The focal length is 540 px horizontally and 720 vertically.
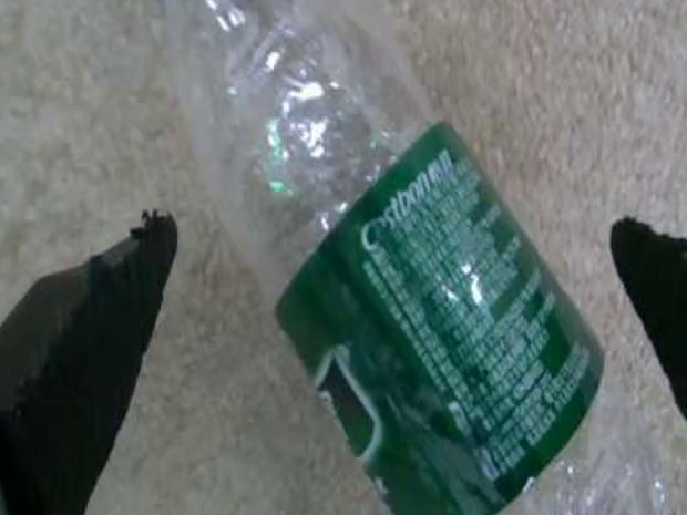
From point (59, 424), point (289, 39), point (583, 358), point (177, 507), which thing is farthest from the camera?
point (177, 507)

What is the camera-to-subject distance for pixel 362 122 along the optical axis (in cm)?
12.8

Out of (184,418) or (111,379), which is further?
(184,418)

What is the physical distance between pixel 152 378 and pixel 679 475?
179mm

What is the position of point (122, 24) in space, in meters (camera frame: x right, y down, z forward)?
(-0.063, -0.050, 0.154)

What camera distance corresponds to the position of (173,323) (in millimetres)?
158

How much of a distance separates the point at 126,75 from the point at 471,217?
0.347 ft

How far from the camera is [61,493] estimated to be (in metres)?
0.079

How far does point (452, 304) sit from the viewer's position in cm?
10.1

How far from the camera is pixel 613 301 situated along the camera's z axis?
0.182m

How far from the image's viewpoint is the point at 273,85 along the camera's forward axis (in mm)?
130

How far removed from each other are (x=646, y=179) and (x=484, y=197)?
108mm

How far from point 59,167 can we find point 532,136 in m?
0.145

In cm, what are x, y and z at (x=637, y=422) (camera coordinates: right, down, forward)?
(10.2, 4.3, 18.5)

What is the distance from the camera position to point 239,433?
162 millimetres

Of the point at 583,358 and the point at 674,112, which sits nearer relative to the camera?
the point at 583,358

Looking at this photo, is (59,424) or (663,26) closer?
(59,424)

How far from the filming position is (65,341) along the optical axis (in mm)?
82

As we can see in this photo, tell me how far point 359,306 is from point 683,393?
64 millimetres

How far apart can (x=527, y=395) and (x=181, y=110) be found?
11.2cm

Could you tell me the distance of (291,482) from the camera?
165mm

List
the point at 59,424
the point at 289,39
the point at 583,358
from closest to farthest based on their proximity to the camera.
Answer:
the point at 59,424 < the point at 583,358 < the point at 289,39

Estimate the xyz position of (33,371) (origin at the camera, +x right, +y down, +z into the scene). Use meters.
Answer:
(-0.042, 0.012, 0.075)
